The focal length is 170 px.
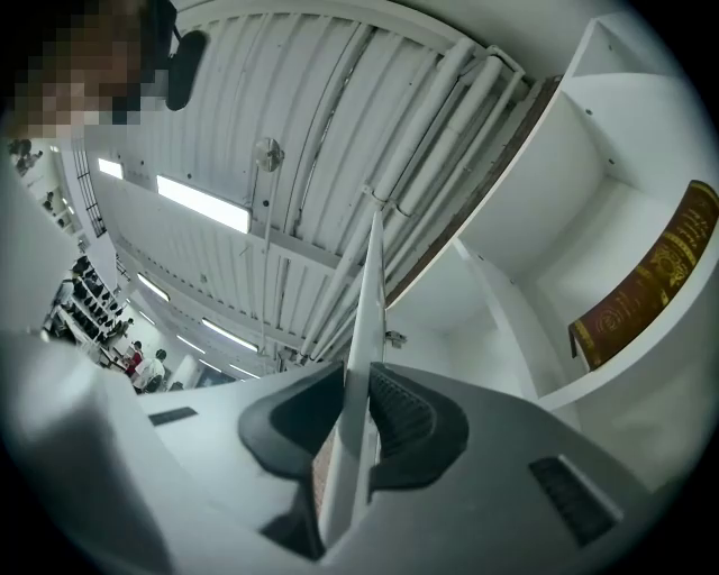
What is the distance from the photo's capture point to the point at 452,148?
0.629 m

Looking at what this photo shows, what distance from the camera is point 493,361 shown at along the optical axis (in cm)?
33.2

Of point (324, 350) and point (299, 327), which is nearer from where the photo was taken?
point (324, 350)

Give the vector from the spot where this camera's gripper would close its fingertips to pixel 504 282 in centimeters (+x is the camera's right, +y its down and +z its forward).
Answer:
(28.5, -5.2, 15.8)

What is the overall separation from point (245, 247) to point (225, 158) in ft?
3.145

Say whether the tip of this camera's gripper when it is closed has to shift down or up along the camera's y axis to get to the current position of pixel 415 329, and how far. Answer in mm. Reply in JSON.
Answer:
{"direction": "down", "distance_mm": 89}

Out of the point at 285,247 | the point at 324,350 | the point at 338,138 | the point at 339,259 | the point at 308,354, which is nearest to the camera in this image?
the point at 338,138

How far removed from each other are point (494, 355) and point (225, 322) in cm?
375.4

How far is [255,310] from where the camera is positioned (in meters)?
2.532

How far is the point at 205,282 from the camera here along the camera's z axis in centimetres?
231.1

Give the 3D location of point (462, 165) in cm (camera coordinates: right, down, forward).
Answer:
(51.5, -58.0, 67.1)

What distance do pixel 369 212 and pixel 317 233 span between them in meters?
0.729

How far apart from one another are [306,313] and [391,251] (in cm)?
173.4

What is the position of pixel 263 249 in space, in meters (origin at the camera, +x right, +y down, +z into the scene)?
(-0.848, -0.287, 1.387)

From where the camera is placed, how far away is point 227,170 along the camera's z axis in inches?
44.62

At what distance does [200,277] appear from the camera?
2.254 meters

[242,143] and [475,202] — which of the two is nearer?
[475,202]

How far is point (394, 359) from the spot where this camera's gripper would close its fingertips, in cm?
32.5

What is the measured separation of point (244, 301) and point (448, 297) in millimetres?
2902

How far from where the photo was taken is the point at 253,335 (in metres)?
2.799

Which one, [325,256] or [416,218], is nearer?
[416,218]

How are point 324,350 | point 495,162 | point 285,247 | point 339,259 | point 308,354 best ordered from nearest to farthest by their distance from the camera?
point 495,162 → point 285,247 → point 339,259 → point 324,350 → point 308,354

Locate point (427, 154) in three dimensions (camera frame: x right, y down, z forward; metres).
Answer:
(0.439, -0.817, 0.893)

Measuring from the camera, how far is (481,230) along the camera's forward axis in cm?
29.1

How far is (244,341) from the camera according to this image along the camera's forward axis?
8.638 ft

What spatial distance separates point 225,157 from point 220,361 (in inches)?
209.62

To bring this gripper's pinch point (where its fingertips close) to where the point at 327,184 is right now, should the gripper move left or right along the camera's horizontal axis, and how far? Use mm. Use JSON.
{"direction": "left", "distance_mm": 235}
